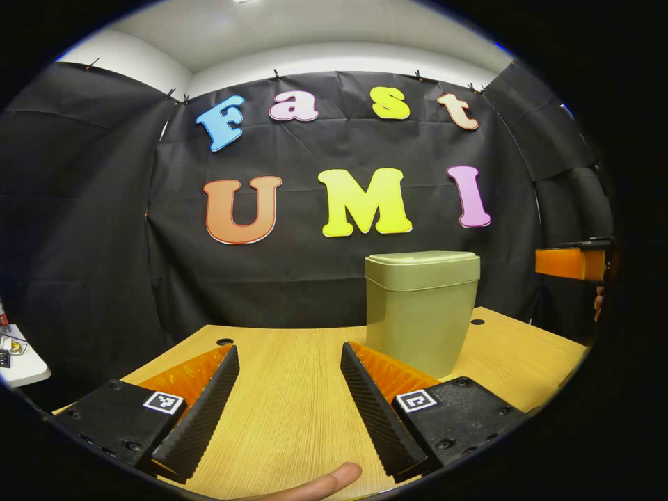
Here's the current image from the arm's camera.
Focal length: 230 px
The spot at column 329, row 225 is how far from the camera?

Roughly 79.0 cm from the viewpoint.

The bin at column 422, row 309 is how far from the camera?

Roughly 30.5 cm from the viewpoint.

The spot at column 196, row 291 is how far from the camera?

Roughly 68.1 cm from the viewpoint.

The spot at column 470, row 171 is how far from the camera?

Roughly 78.5 cm from the viewpoint.

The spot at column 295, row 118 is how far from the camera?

Roughly 80.0 cm from the viewpoint.

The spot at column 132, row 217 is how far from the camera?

Roughly 55.1 cm from the viewpoint.

